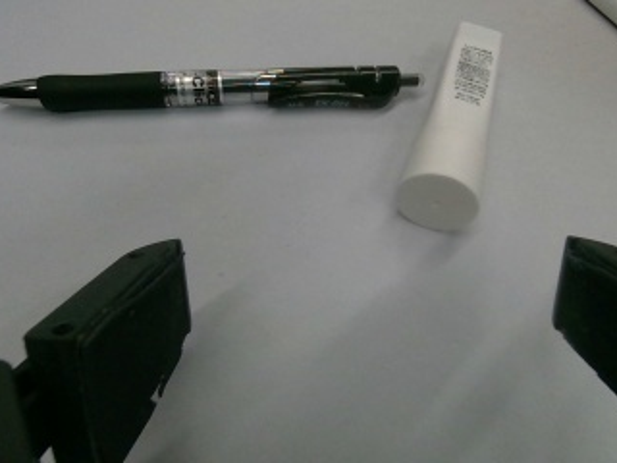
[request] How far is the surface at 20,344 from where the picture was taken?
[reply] about 10.8 cm
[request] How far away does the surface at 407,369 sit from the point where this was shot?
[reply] about 11.1 cm
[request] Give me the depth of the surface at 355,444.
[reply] about 10.1 cm
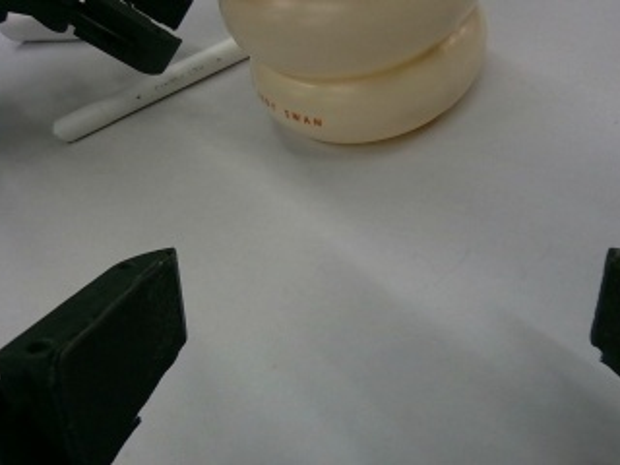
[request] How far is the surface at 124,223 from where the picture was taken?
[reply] about 19.1 cm
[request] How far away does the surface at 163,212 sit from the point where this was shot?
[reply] about 18.8 cm
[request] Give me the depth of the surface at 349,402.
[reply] about 12.1 cm
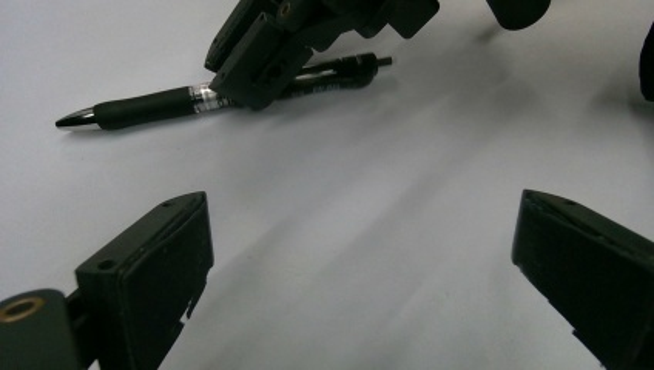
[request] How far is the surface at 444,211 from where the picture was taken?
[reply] about 13.6 cm
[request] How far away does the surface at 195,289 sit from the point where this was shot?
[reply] about 7.6 cm
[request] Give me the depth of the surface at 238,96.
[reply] about 13.8 cm
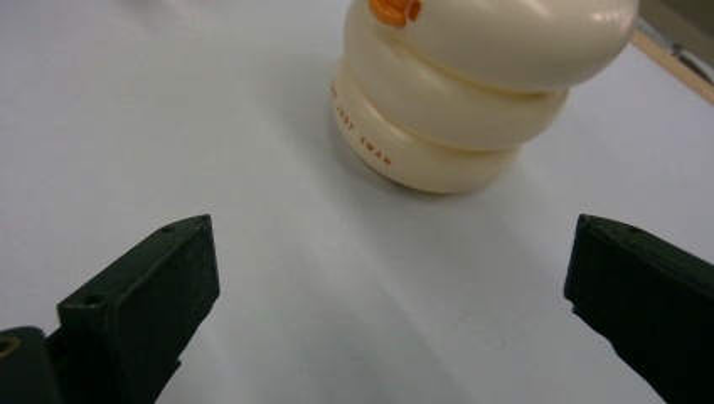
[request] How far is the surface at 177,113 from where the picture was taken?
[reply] about 17.3 cm
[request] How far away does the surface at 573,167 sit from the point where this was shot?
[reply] about 22.3 cm
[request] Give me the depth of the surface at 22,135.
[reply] about 14.9 cm
